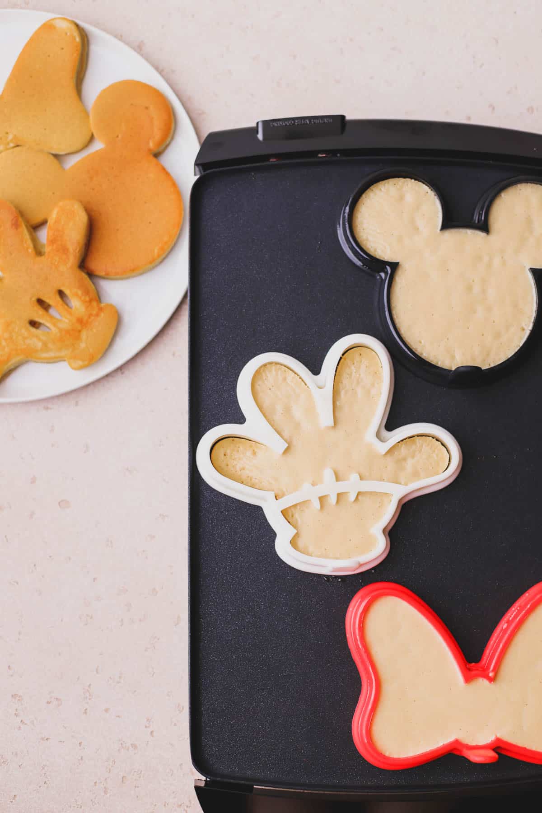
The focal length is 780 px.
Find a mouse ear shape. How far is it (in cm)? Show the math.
Pixel: (395, 217)
Endpoints: (356, 239), (436, 195)
Span in the image = √((436 - 356)² + (239 - 195)²) = 91 px
Physical span ≈ 5.8 cm
Depth = focal length × physical span / span in the image = 780 × 5.8 / 91 = 49.7 cm
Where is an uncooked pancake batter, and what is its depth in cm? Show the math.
Pixel: (327, 453)
Endpoints: (252, 385), (387, 508)
Span in the image = √((387 - 252)² + (508 - 385)²) = 183 px
Physical span ≈ 11.3 cm
Depth = focal length × physical span / span in the image = 780 × 11.3 / 183 = 48.2 cm
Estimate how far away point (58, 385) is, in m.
0.656
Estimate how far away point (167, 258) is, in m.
0.661
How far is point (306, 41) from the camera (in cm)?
66.9
